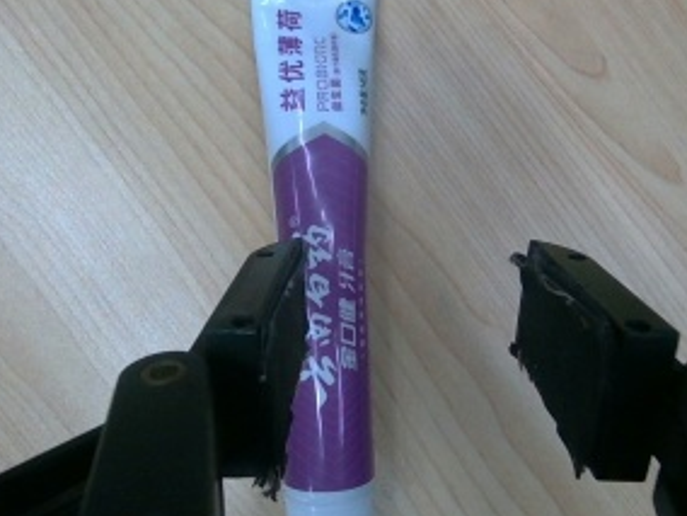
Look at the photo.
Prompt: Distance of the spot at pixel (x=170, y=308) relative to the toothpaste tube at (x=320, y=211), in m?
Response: 0.065 m or so.

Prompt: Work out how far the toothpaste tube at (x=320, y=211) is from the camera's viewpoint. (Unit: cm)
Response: I'd say 16.3 cm.

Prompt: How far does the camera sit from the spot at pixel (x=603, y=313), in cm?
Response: 7.5 cm.

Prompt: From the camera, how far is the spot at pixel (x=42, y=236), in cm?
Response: Maybe 18.2 cm.

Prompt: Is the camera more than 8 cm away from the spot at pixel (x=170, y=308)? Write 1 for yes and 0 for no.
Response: 1

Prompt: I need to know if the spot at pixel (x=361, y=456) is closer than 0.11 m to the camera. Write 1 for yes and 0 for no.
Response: 0

